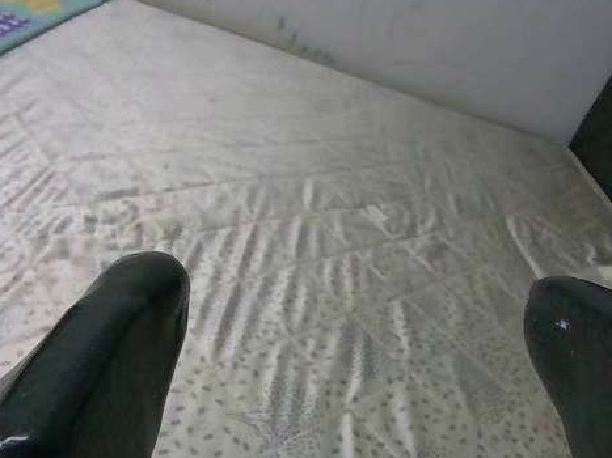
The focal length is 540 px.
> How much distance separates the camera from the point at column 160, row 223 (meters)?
Estimated at 0.659 m.
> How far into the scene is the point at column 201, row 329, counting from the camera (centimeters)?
54.0 cm from the camera.
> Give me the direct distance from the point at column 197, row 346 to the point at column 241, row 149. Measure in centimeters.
About 42.6 cm.
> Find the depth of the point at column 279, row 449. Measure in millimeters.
Maybe 454 mm.
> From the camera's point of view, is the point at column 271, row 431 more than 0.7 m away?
nope
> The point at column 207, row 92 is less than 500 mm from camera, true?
nope
